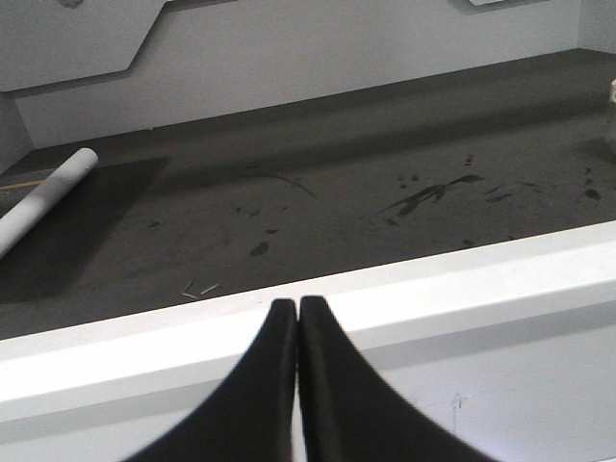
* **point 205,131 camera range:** 95.4 centimetres
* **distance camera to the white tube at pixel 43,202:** 63.9 centimetres
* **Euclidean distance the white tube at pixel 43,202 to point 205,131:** 38.2 centimetres
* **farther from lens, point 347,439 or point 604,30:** point 604,30
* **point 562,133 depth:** 62.5 centimetres
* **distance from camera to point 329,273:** 41.7 centimetres
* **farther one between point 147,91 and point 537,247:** point 147,91
